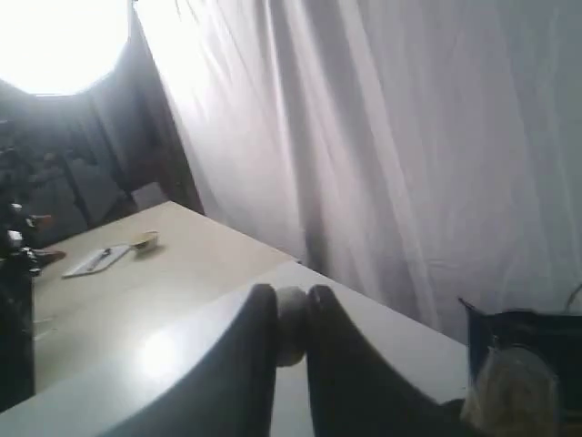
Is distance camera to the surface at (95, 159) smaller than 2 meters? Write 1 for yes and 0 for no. 0
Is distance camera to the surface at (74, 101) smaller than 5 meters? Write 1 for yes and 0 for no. 1
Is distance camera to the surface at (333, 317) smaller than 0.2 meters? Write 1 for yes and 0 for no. 1
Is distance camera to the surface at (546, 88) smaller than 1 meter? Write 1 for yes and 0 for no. 1
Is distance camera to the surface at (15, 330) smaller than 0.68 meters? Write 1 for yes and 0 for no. 0
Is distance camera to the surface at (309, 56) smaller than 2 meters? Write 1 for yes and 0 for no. 1
